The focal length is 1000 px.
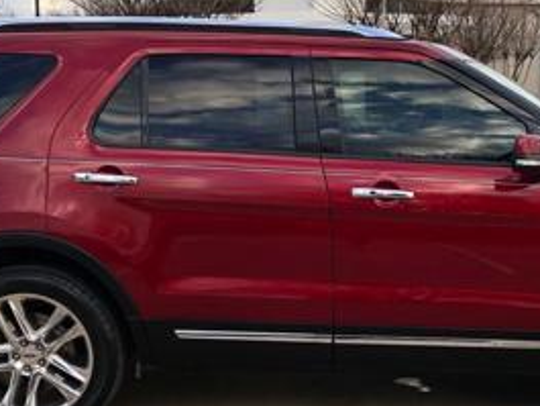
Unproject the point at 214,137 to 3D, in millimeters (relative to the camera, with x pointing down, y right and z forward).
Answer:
(-295, -248, 4700)

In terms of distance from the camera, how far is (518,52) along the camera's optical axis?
30.8 m

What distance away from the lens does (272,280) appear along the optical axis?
4.59m

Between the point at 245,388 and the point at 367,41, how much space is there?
202 centimetres

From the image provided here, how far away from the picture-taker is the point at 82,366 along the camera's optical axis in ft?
15.6

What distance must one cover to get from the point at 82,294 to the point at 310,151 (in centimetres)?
123

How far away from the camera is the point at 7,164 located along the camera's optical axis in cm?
472

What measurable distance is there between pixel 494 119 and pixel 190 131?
1398 mm

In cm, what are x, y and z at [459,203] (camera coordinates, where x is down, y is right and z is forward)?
(0, 85, 444)

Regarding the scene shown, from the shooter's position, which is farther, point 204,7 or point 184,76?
point 204,7

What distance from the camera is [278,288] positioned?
4.59 metres

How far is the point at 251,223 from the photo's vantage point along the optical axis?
456cm

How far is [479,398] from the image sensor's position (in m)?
5.20

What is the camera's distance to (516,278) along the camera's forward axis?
4445 mm

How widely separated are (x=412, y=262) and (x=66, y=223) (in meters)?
1.57

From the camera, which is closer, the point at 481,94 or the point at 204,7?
the point at 481,94

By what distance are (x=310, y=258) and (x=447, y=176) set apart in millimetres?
717

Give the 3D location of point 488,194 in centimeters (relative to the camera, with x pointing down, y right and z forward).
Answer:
(-4, 97, 444)

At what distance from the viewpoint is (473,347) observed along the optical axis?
4.51m

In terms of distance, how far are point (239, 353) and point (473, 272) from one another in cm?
115
